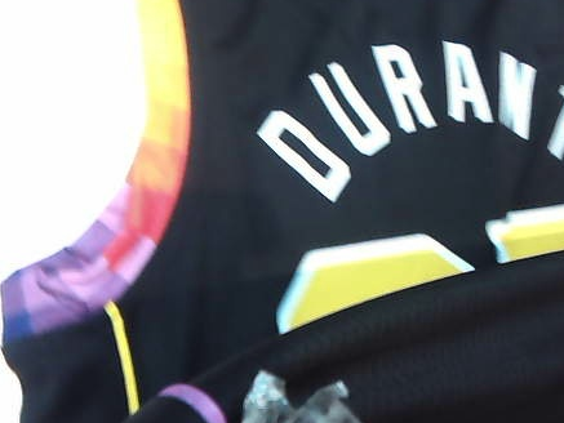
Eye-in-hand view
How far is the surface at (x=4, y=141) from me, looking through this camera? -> Approx. 22.3 centimetres.
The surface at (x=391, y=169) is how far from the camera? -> Approx. 28.0 centimetres.
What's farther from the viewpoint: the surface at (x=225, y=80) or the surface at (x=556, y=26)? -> The surface at (x=556, y=26).
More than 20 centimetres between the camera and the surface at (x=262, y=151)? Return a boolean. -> True
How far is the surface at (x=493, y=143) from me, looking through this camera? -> Approx. 30.5 centimetres.
